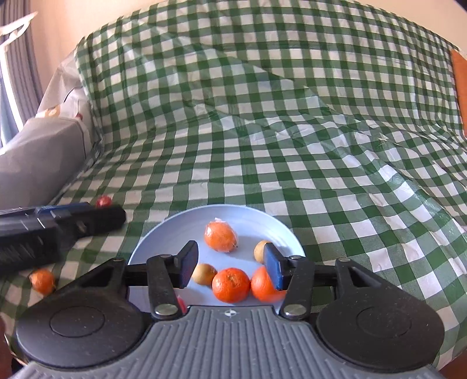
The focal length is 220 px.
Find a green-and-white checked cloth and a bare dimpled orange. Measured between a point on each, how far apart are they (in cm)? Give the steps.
Green-and-white checked cloth: at (292, 131), depth ≈ 47.5 cm
Bare dimpled orange: at (231, 285), depth ≈ 19.7 cm
Offset across the image ≈ 27.2 cm
Depth offset = 47.5 - 19.7 = 27.8 cm
Total distance = sqrt(offset across the image^2 + depth offset^2) = sqrt(27.2^2 + 27.8^2) = 38.9 cm
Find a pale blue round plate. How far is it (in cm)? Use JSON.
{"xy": [263, 217], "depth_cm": 27.6}
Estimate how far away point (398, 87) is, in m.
0.49
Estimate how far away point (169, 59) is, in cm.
51.3
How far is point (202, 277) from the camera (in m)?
0.22
